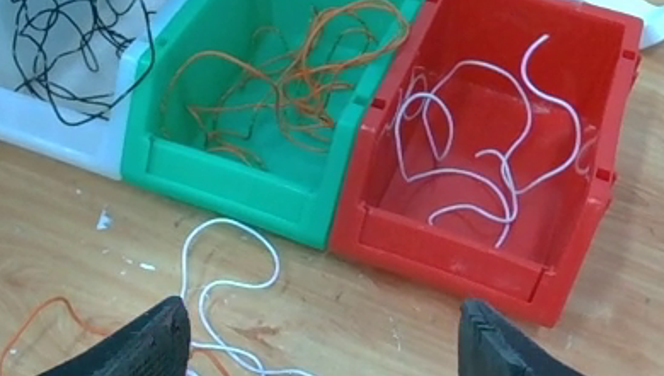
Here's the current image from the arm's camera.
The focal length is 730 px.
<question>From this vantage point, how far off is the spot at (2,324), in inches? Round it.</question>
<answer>Around 15 inches</answer>
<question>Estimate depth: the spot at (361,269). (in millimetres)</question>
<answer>Around 398 millimetres</answer>
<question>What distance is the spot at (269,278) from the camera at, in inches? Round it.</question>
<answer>Around 16 inches</answer>
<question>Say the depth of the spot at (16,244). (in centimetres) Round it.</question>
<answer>Around 41 centimetres</answer>
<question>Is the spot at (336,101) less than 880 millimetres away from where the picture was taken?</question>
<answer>Yes</answer>
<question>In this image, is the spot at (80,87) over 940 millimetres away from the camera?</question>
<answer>No</answer>
